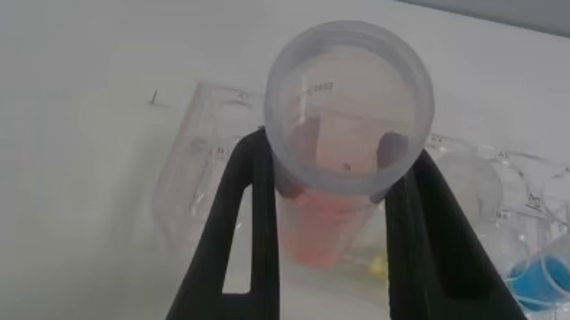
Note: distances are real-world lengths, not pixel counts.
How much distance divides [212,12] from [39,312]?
10.00 inches

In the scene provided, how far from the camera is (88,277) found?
0.282 metres

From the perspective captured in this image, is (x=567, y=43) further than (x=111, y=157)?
Yes

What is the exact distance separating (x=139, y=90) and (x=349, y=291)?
0.207 metres

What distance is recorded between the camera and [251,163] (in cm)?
11.5

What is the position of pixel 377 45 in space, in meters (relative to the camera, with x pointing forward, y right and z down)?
(0.098, 0.019, -0.024)

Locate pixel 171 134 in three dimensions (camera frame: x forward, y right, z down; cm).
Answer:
(33.1, -8.0, -1.8)

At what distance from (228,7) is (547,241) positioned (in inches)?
11.64

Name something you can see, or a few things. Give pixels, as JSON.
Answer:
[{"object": "clear tube rack", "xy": [192, 150]}]

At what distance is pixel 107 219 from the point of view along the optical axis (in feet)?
0.982

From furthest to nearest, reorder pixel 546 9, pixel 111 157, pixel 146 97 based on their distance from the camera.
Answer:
pixel 546 9 → pixel 146 97 → pixel 111 157

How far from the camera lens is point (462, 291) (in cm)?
8.3

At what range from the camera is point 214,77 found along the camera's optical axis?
0.356 metres

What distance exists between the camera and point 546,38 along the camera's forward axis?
392 millimetres

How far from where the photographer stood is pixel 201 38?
37.3 centimetres

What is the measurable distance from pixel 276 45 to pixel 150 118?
0.114 metres

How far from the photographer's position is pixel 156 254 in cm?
29.0

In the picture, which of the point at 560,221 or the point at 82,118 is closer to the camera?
the point at 560,221
